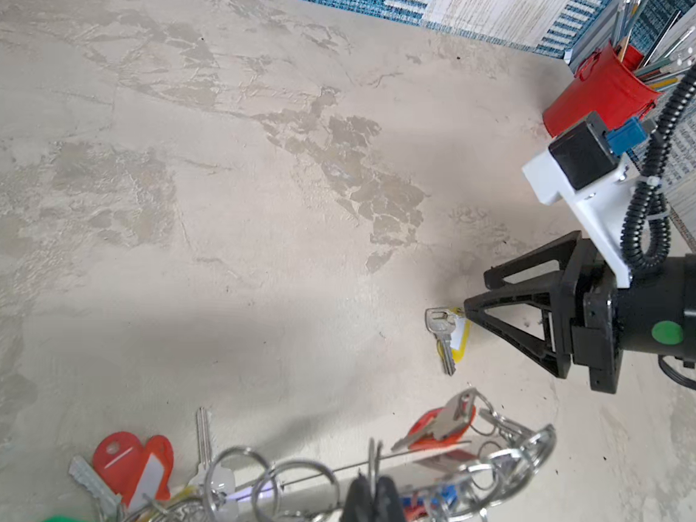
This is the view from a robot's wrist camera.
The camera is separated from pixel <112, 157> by 0.30 m.
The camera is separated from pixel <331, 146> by 0.39 m.
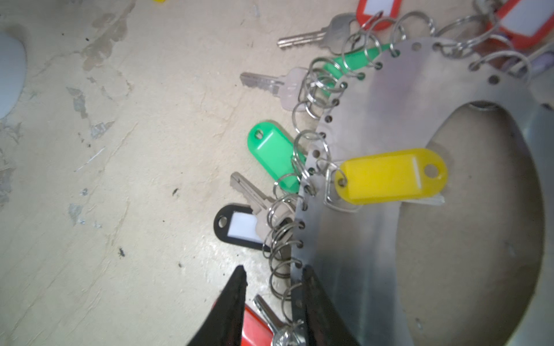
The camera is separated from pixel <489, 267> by 0.09 m.
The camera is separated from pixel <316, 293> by 0.08 m.
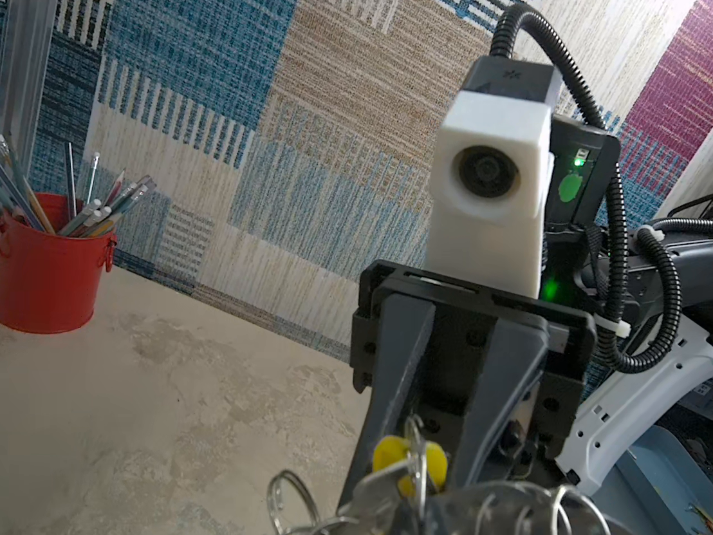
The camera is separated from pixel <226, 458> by 0.48 m.
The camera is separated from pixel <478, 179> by 0.14 m.
